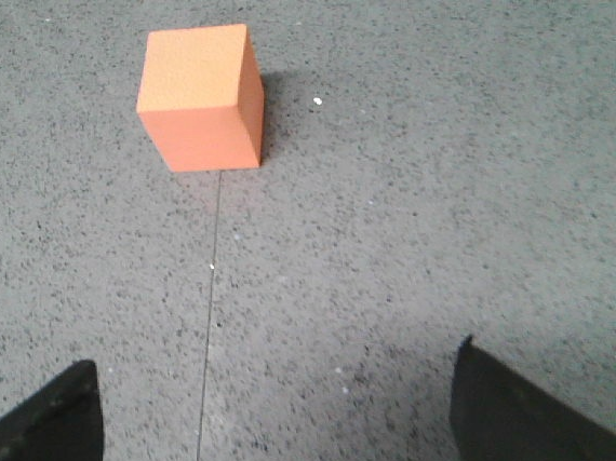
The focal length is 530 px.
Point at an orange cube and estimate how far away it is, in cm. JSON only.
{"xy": [199, 108], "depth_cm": 29.3}
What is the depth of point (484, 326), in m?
0.28
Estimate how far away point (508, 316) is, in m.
0.28
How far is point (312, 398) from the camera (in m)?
0.28
